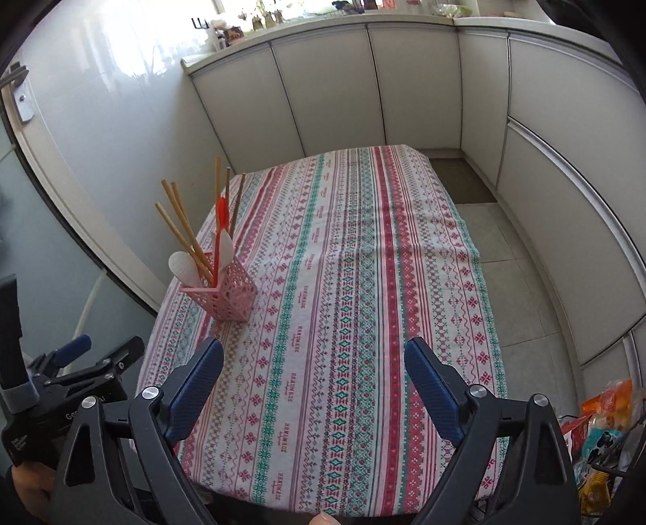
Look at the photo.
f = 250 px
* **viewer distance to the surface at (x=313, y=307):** 37 centimetres.
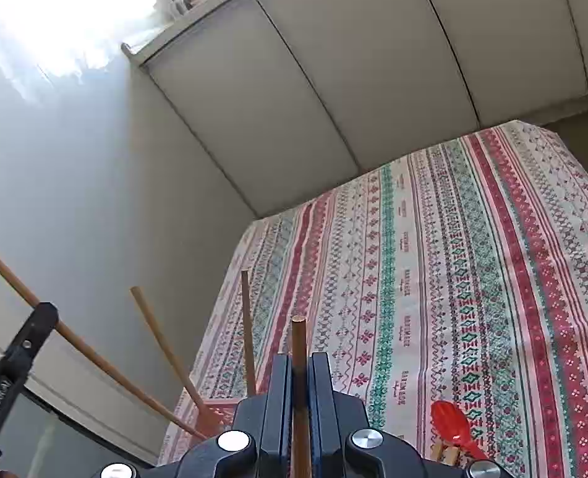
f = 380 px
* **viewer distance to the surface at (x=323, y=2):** 84 centimetres.
